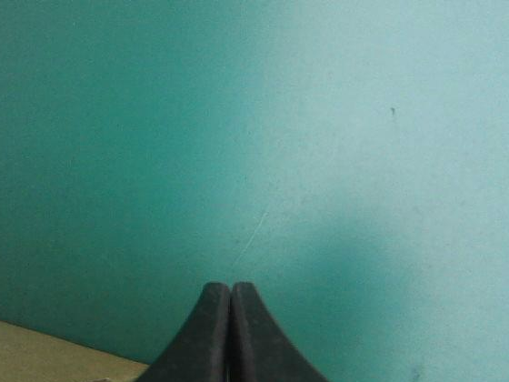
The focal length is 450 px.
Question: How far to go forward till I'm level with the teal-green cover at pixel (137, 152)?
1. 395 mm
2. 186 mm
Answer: 2

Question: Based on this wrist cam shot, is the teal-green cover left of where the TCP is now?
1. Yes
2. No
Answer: 1

